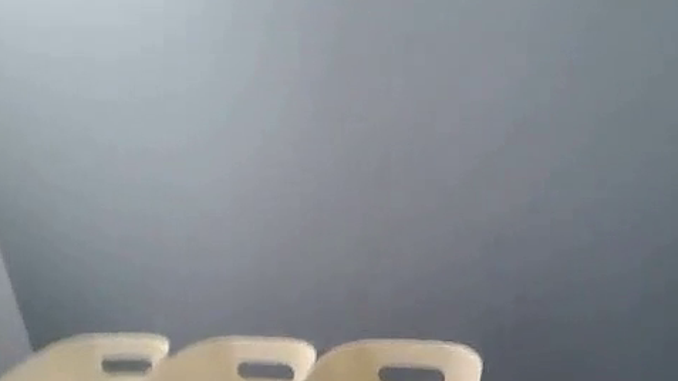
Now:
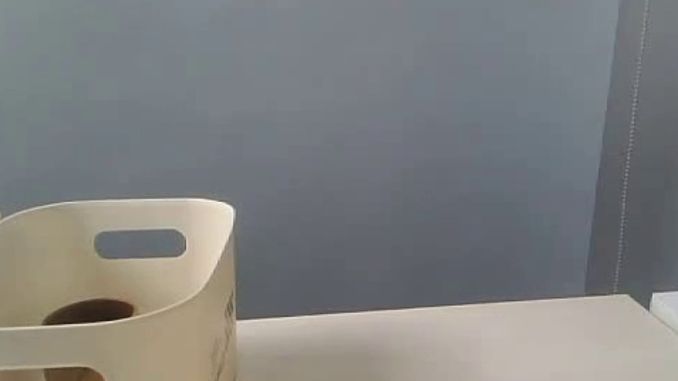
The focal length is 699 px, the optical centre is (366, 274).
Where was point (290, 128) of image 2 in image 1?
[544, 245]
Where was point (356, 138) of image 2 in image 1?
[606, 254]
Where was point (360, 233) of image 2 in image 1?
[609, 337]
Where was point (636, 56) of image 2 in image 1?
out of view
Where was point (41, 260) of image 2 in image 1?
out of view
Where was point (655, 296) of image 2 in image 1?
out of view
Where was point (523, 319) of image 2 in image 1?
out of view
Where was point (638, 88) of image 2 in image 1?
out of view
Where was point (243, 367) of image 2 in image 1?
out of view
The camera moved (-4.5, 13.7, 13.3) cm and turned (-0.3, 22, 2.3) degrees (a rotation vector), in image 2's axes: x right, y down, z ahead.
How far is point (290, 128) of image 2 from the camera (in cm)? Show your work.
Match in image 1: (544, 245)
Lens distortion: small
Without the rotation = (544, 245) rotated by (0.3, -22, -2.3) degrees = (270, 240)
Shift in y = 240 - 128 = 112 px
Pixels from centre = 240 - 274 = -34 px
Depth = (focal length * move down - pixels from centre * move ahead) / shift = (699 * 13.7 - (-34) * 13.3) / 112 = (9576.3 - (-452.2)) / 112 = 10028.5 / 112 = 89.5 cm
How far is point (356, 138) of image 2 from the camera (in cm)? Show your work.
Match in image 1: (606, 254)
Lens distortion: small
Without the rotation = (606, 254) rotated by (0.3, -22, -2.3) degrees = (328, 248)
Shift in y = 248 - 138 = 110 px
Pixels from centre = 248 - 274 = -26 px
Depth = (focal length * move down - pixels from centre * move ahead) / shift = (699 * 13.7 - (-26) * 13.3) / 110 = (9576.3 - (-345.8)) / 110 = 9922.1 / 110 = 90.2 cm
